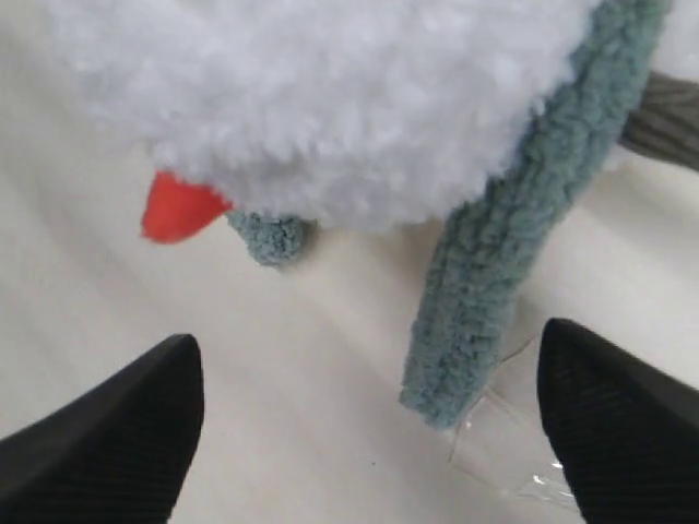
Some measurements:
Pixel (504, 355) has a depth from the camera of 0.217 m.
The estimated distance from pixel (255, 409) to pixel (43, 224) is 0.158 m.
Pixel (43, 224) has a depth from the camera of 0.296 m.
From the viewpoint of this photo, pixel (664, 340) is 0.203 m away.
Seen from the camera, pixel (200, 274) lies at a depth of 0.263 m.
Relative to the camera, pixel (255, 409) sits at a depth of 0.247 m.
